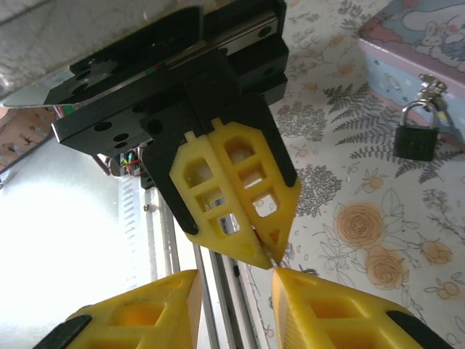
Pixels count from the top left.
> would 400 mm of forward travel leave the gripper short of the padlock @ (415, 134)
No
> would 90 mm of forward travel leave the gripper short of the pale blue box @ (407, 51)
Yes
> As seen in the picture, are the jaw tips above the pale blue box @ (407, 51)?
No.
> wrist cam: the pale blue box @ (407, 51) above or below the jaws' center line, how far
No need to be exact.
Looks like 66 mm up.
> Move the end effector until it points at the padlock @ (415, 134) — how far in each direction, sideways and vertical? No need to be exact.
Approximately 152 mm right and 2 mm up.
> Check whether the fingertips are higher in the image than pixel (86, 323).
Yes.
